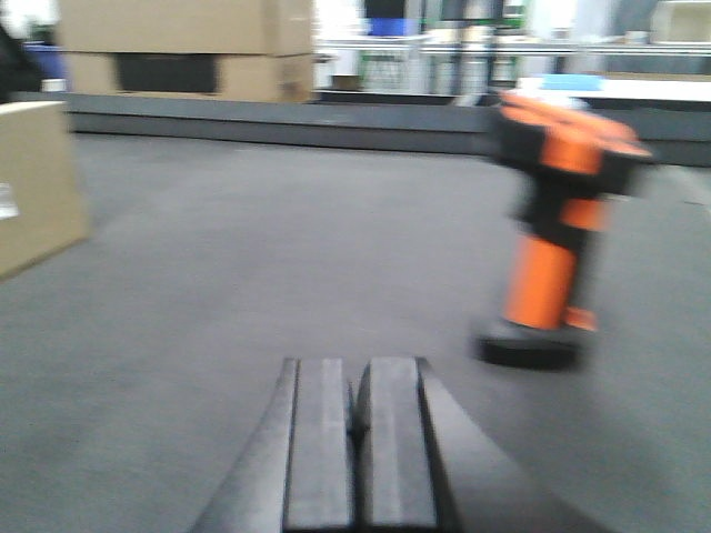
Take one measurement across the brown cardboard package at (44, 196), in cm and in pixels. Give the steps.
True span ≈ 16.2 cm
Edge pixels: (44, 102), (44, 258)
Apparent span = 258 - 102 = 156 px
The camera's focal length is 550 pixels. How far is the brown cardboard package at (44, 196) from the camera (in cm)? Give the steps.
Distance from the camera = focal length × true span / apparent span = 550 × 16.2 / 156 = 57.1 cm
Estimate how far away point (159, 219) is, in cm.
70.5
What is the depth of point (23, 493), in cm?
29.8
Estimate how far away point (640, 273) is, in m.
0.546
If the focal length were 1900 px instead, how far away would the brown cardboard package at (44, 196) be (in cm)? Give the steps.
Distance from the camera = focal length × true span / apparent span = 1900 × 16.2 / 156 = 197.3 cm
